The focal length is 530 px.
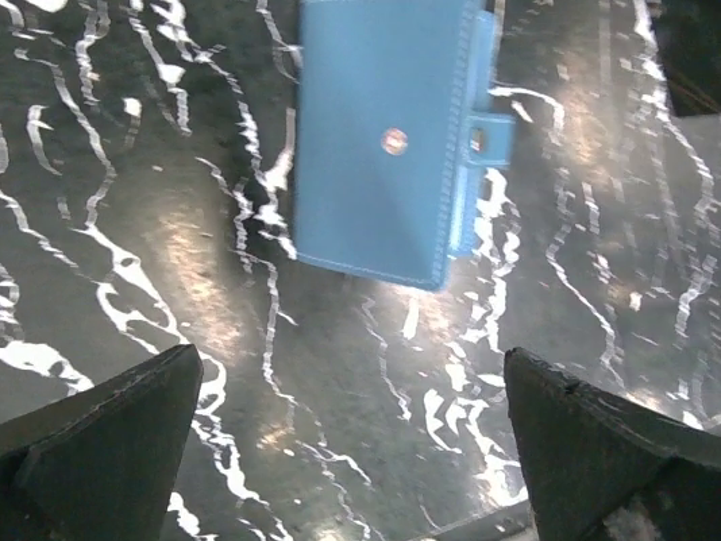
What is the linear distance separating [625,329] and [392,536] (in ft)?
0.550

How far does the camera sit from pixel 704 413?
0.292m

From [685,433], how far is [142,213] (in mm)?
211

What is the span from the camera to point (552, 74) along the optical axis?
236mm

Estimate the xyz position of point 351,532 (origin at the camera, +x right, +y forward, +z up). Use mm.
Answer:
(-5, 281, -143)

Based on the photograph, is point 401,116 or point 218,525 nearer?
point 401,116

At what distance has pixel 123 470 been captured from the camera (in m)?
0.099

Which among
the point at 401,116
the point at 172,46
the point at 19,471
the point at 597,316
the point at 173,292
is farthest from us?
the point at 597,316

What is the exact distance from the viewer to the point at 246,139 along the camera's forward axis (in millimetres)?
226

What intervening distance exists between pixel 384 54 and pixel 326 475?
20.2 centimetres

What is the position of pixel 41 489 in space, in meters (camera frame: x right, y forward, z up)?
(-0.046, 0.073, -0.031)

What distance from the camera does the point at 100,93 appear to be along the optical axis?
0.214 m

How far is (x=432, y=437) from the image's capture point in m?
0.273

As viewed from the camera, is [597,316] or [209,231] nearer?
[209,231]

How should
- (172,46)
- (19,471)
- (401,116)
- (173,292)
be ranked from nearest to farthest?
1. (19,471)
2. (401,116)
3. (172,46)
4. (173,292)

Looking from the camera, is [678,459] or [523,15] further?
[523,15]

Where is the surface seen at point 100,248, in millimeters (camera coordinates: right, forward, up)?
(-114, 228, 9)

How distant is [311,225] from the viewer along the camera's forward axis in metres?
0.218

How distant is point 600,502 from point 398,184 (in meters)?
0.128

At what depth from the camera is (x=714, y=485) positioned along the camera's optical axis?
0.202ft

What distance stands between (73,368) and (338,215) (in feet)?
0.473

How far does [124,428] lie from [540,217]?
0.209 m

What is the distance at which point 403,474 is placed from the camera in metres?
0.276
